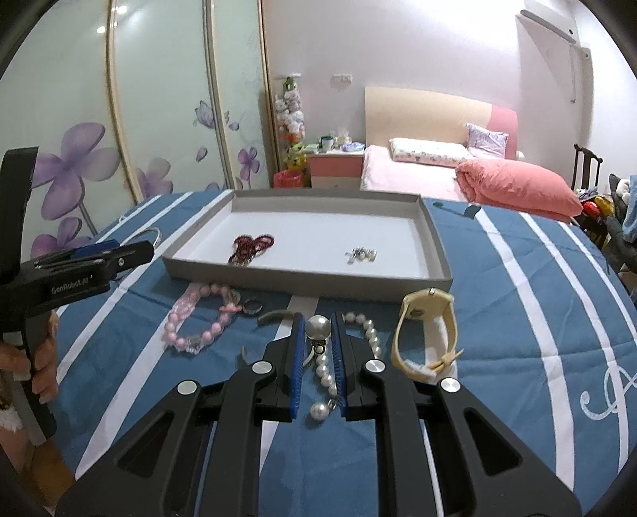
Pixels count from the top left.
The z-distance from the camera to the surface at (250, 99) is 64.4 inches.
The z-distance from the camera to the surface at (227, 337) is 8.2 inches.
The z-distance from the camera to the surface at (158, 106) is 33.6 inches.
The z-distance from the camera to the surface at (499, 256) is 10.8 inches.
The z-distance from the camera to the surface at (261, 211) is 16.1 inches.
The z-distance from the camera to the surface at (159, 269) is 11.8 inches.
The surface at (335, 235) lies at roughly 13.1 inches from the camera.
